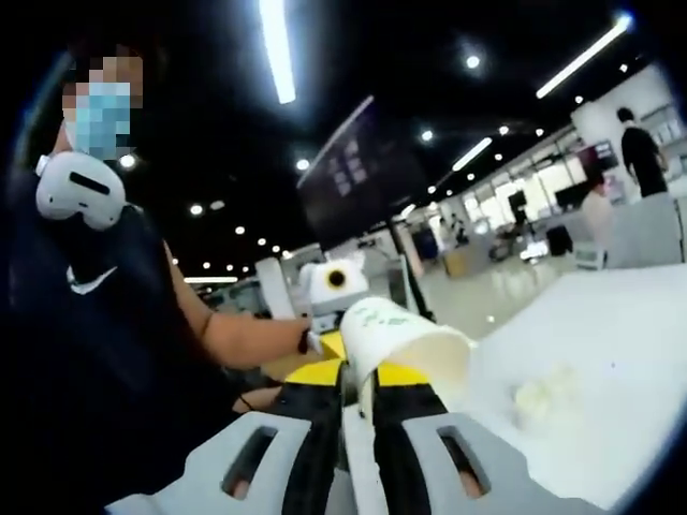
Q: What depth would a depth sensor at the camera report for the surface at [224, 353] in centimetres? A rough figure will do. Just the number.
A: 34
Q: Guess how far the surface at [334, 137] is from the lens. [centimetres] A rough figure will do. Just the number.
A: 70
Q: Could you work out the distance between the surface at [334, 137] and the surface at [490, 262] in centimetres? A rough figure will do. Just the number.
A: 500
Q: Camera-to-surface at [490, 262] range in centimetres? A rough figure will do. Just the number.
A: 454
